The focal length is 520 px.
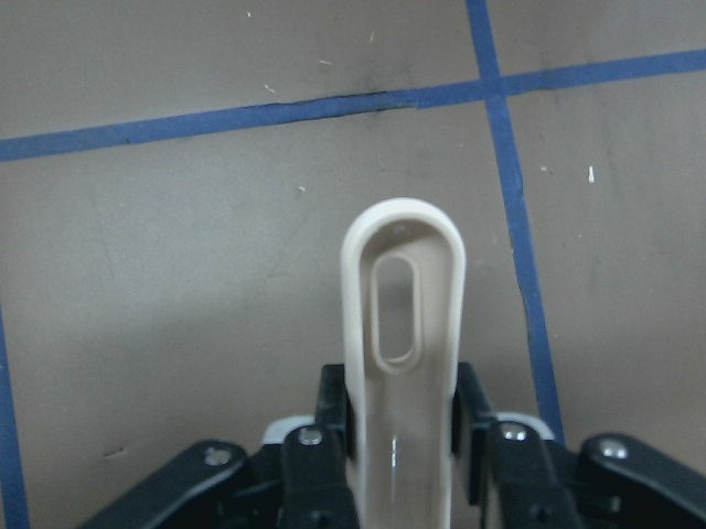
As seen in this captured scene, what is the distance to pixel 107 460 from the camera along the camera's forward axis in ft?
0.73

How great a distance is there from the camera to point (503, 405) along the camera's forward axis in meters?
0.23

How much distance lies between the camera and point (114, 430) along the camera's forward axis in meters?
0.22

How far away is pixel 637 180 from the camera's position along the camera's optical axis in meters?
0.24

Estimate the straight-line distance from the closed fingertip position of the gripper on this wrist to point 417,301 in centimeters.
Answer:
2.8

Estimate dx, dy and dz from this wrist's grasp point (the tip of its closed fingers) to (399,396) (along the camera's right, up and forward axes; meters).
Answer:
(0.001, -0.004, 0.005)

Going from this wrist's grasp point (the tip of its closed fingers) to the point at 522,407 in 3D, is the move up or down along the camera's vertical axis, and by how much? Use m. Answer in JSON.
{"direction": "down", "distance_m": 0.027}

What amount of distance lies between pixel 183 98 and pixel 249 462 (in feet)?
0.59

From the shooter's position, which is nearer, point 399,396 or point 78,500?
point 399,396

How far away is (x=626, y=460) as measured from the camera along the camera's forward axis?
9.9 cm

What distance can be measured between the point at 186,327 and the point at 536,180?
17.3 centimetres

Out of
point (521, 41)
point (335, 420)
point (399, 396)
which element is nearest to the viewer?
point (335, 420)

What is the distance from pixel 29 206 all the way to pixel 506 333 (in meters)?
0.22

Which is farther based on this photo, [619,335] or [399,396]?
[619,335]

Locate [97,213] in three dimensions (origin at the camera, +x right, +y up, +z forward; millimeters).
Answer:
(-117, 22, 228)

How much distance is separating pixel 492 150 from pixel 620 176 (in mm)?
62

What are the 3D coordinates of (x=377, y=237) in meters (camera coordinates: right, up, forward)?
(0.004, 0.007, 0.141)

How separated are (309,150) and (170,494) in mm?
172

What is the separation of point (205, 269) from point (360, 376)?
0.384ft

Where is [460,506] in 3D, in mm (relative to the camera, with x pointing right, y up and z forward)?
(44, -109, 230)

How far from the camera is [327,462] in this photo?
3.86 inches

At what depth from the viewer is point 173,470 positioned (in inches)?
3.86

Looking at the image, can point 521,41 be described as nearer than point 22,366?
No

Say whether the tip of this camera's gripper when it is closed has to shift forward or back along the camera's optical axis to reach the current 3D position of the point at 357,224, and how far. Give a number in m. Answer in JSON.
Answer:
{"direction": "back", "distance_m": 0.023}

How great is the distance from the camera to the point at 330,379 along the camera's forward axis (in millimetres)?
143

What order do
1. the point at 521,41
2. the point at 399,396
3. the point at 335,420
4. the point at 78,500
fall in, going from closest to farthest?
1. the point at 335,420
2. the point at 399,396
3. the point at 78,500
4. the point at 521,41

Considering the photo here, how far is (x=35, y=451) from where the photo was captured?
0.22 metres
